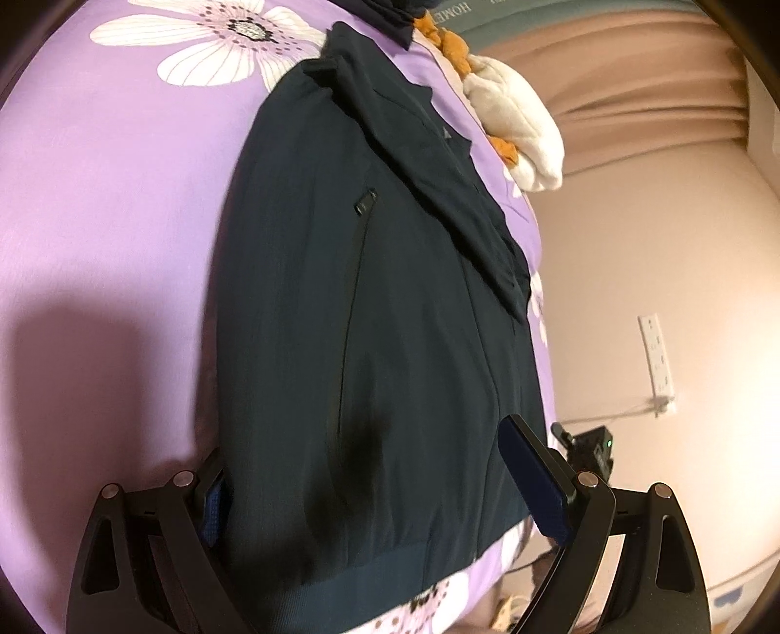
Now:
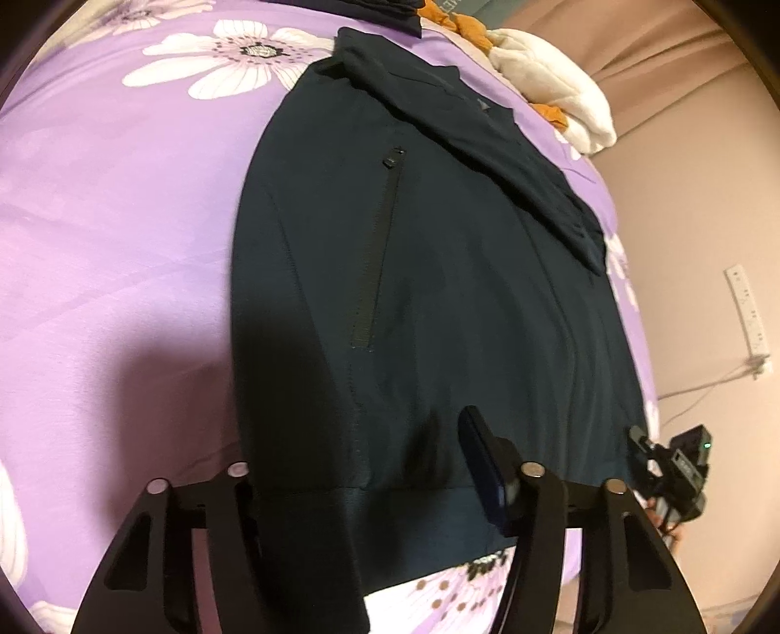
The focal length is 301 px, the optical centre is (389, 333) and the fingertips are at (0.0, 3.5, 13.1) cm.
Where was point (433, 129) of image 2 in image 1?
[402, 166]
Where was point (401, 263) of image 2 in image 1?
[365, 336]
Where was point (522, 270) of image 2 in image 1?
[462, 333]
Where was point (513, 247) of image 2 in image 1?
[457, 307]
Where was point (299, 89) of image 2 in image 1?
[281, 93]
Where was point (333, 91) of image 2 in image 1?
[315, 104]
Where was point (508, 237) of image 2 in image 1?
[454, 295]
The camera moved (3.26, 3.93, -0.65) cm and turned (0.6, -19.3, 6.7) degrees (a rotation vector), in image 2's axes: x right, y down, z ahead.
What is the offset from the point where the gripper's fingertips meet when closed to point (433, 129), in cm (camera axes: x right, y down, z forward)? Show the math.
Match in image 1: (402, 166)
Lens distortion: too large to triangulate
Depth ~ 23.4 cm
Right of the camera ~ 4.2 cm
Down from the camera ~ -19.3 cm
From the fingertips = (right, down, depth) - fingertips = (4.2, -19.3, 23.4) - (0.0, 3.5, 13.1) = (4.2, -22.8, 10.3) cm
Between the fingers? no
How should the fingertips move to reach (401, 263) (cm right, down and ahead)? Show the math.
Match in image 1: (365, 336)
Lens distortion: small
Without the rotation = (365, 336) rotated by (-0.6, 19.3, -6.7) degrees = (469, 336)
Shift in y = 336 - 263 = 73 px
Pixels from centre = 336 - 333 = 3 px
Depth = (focal length * move down - pixels from centre * move ahead) / shift = (301 * 3.93 - 3 * (-0.65)) / 73 = (1182.93 - (-1.95)) / 73 = 1184.88 / 73 = 16.2 cm
Right of the camera = (x - centre x) * depth / focal length = (401 - 389) * 16.2 / 301 = 0.6 cm
Down from the camera = (y - centre y) * depth / focal length = (263 - 333) * 16.2 / 301 = -3.8 cm
From the fingertips = (right, down, depth) - fingertips = (0.6, -3.8, 16.2) - (0.0, 3.5, 13.1) = (0.6, -7.3, 3.1) cm
Between the fingers? no
